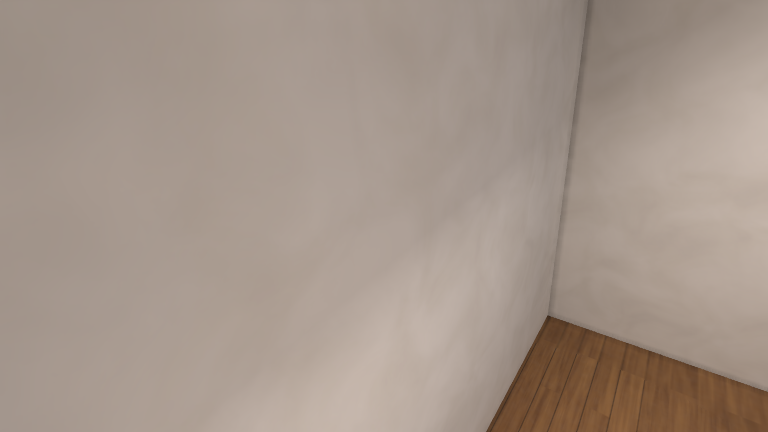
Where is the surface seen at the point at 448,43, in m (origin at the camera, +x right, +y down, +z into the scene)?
(0.184, -0.492, 0.972)

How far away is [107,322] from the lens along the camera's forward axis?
1.521 ft

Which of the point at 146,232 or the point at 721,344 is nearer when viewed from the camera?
the point at 146,232

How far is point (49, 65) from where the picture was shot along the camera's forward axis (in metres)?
0.375

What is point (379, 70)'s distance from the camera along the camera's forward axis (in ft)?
2.548

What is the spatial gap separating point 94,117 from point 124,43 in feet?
0.324

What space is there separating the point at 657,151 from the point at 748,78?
501 mm

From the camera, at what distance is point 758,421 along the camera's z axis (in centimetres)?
204.2

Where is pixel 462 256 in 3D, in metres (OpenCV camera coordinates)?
(0.308, 0.159, 1.337)

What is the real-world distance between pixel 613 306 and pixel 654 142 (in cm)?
126.7

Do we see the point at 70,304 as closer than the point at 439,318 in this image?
Yes

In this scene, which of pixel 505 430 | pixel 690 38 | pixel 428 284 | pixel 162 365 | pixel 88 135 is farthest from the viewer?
pixel 505 430

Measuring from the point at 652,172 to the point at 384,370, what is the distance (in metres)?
2.151

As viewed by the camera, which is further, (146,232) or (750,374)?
(750,374)

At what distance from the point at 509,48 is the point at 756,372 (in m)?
2.688

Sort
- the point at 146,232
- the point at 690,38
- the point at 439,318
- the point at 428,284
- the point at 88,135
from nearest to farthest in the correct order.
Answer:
the point at 88,135, the point at 146,232, the point at 428,284, the point at 439,318, the point at 690,38

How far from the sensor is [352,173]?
0.774 metres

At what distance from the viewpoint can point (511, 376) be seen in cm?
238.9

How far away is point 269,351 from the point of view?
2.260ft

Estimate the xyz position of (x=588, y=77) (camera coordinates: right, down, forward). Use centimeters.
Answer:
(130.3, -88.2, 217.2)

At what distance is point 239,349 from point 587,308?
9.516ft

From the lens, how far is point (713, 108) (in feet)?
6.131

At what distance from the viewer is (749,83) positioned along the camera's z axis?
1752 millimetres
